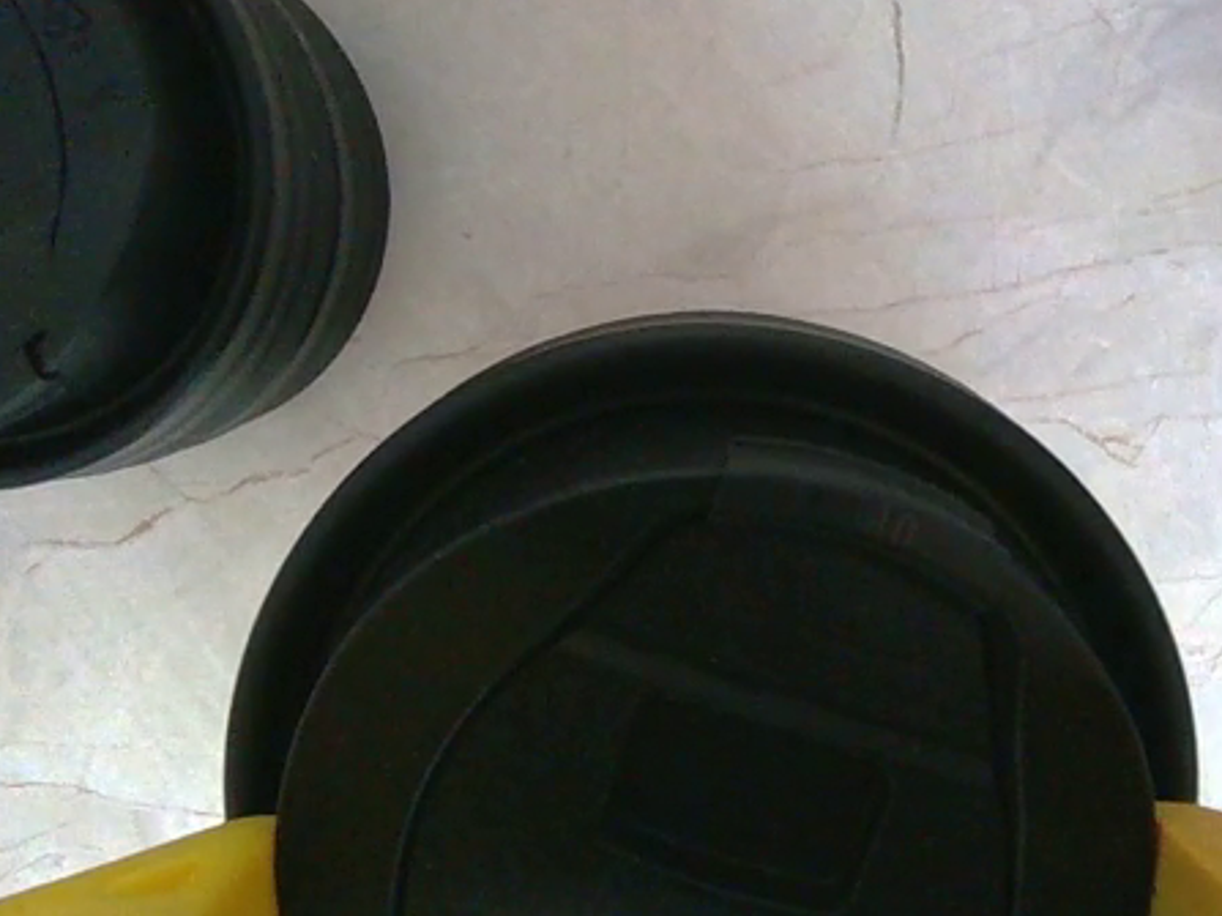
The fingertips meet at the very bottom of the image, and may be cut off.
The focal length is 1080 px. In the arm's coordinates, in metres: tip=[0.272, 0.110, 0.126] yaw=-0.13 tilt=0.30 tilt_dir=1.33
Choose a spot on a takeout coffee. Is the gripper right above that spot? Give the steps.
Takeout coffee: at (709, 745)
Where the gripper would land: (712, 876)
Error right in the picture ≈ 0.000 m
Error up in the picture ≈ 0.016 m
Picture right, in the arm's axes = (cos(yaw), sin(yaw)) = (cos(-0.13), sin(-0.13)) = (0.992, -0.130)
Picture up, in the arm's axes = (-sin(yaw), cos(yaw)) = (0.130, 0.992)
Move = error right · picture right + error up · picture up = 0.000 · (0.992, -0.130) + 0.016 · (0.130, 0.992) = (0.002, 0.016) m
New position = tip + move = (0.272, 0.110) + (0.002, 0.016) = (0.274, 0.126) m
Length of the move = √(0.002² + 0.016²) = 0.016 m
Lined up (within 0.02 m)? 0.016 < 0.02, so yes
